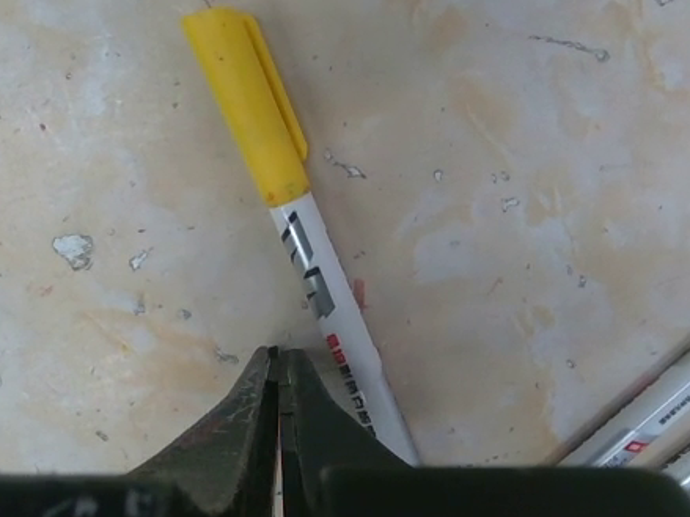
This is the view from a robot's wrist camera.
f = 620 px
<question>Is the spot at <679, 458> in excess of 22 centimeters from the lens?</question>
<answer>no</answer>
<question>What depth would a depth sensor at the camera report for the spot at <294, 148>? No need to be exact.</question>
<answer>13 centimeters</answer>
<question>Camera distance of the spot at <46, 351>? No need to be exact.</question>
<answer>14 centimeters</answer>
